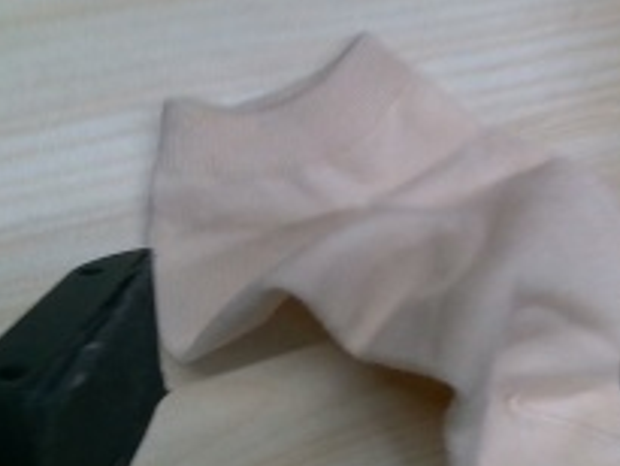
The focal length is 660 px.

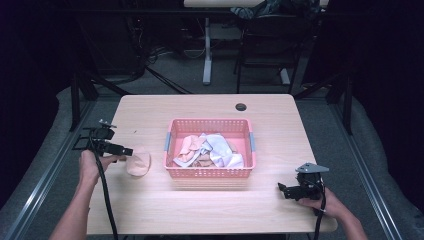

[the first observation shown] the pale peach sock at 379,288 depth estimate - 17 centimeters
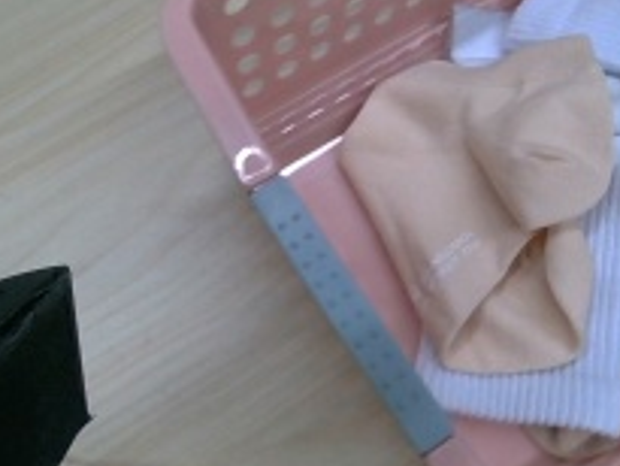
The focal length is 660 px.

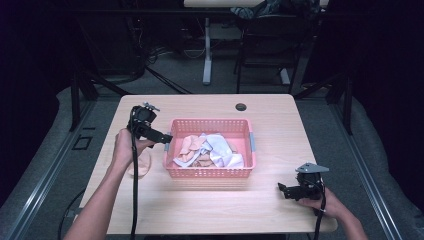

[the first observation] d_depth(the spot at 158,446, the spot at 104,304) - 8 centimeters
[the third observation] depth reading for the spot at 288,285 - 25 centimeters
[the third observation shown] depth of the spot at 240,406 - 24 centimeters
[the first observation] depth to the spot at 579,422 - 16 centimeters
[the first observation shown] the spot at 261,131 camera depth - 18 centimeters
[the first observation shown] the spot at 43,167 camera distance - 17 centimeters
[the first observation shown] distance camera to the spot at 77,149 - 17 centimeters
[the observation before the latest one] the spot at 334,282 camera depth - 17 centimeters
